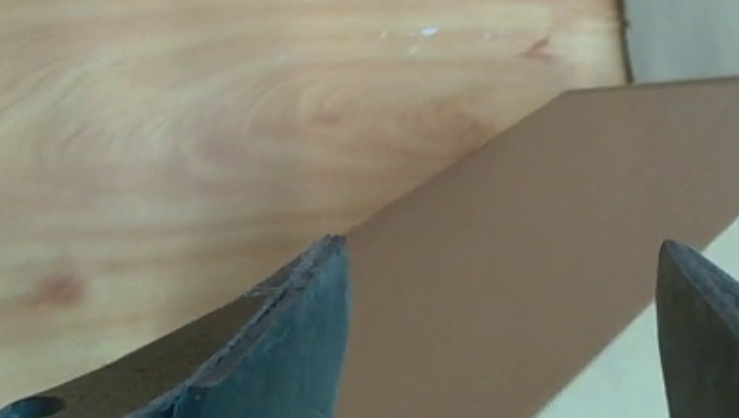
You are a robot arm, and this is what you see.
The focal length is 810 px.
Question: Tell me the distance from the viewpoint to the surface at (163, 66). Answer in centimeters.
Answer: Close to 32.9 centimeters.

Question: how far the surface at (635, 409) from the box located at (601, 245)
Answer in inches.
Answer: Roughly 2.5 inches.

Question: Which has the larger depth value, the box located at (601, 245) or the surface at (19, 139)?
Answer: I think the surface at (19, 139).

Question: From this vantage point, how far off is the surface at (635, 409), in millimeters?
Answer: Its depth is about 212 millimeters.

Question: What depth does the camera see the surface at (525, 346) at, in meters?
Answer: Looks like 0.225 meters.

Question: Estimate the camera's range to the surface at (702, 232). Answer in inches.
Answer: Maybe 9.4 inches.

